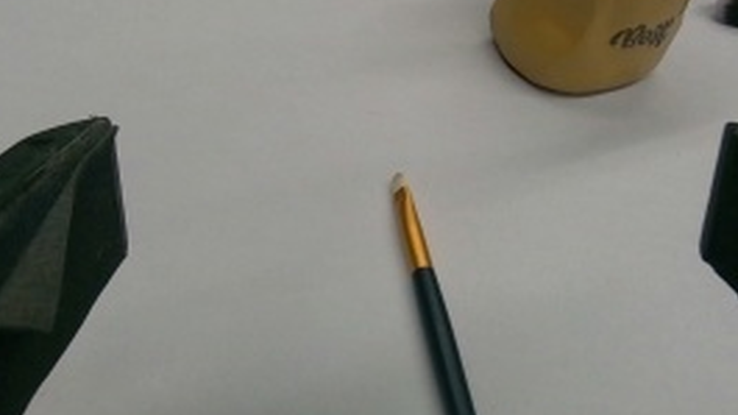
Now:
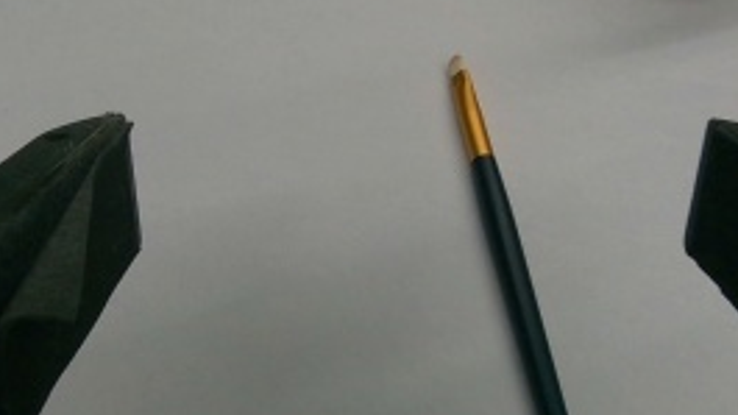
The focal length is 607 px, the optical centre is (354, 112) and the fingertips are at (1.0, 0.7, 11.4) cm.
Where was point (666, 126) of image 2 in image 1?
[600, 232]
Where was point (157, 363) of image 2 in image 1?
out of view
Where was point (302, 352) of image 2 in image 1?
out of view
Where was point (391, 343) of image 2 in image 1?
out of view
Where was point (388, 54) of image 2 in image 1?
[335, 172]
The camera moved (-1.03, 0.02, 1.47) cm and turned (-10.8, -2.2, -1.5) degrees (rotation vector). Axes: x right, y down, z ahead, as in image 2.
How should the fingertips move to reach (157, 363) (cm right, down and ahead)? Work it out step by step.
Same point in image 1: out of view, so can't triangulate
Depth by eye ≈ 13.9 cm
Right of the camera = (x − centre x) × depth / focal length = (157 − 354) × 13.9 / 607 = -4.5 cm
Down from the camera = (y − centre y) × depth / focal length = (363 − 112) × 13.9 / 607 = 5.7 cm
From the fingertips = (right, down, depth) − fingertips = (-4.5, 5.7, 13.9) − (1.0, 0.7, 11.4) = (-5.5, 5.0, 2.5) cm
Between the fingers? no
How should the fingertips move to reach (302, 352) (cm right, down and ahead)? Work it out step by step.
Same point in image 1: out of view, so can't triangulate
Depth by eye ≈ 14.3 cm
Right of the camera = (x − centre x) × depth / focal length = (302 − 354) × 14.3 / 607 = -1.2 cm
Down from the camera = (y − centre y) × depth / focal length = (352 − 112) × 14.3 / 607 = 5.7 cm
From the fingertips = (right, down, depth) − fingertips = (-1.2, 5.7, 14.3) − (1.0, 0.7, 11.4) = (-2.2, 5.0, 2.9) cm
Between the fingers? no
